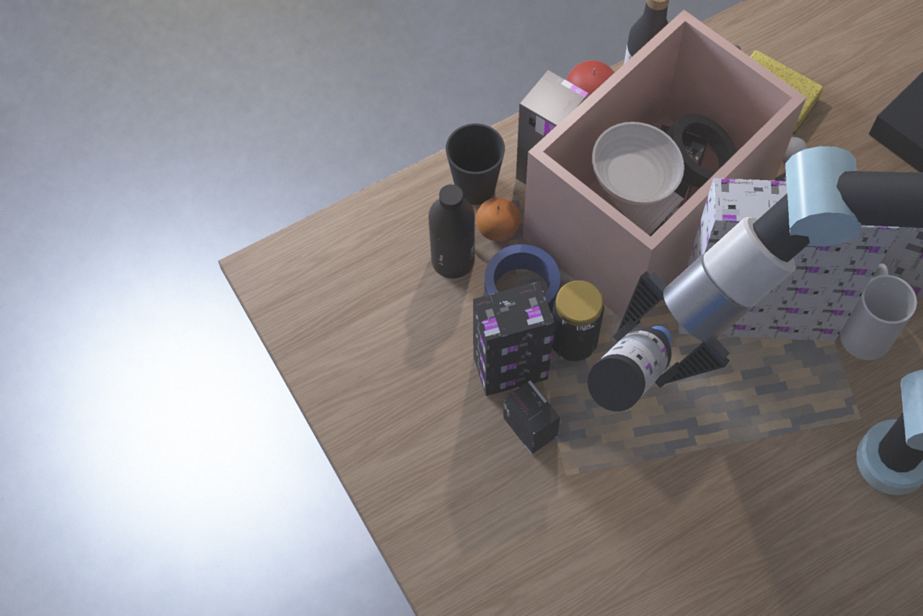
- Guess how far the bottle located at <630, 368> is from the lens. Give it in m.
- 1.39 m
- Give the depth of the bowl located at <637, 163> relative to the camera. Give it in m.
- 1.74 m
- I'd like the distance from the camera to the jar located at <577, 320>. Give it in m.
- 1.68 m
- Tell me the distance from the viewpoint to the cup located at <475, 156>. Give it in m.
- 1.88 m
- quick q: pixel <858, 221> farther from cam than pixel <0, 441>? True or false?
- false
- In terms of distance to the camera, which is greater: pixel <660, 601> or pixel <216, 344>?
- pixel <216, 344>
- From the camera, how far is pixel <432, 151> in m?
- 3.04 m
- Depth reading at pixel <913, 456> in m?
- 1.63 m
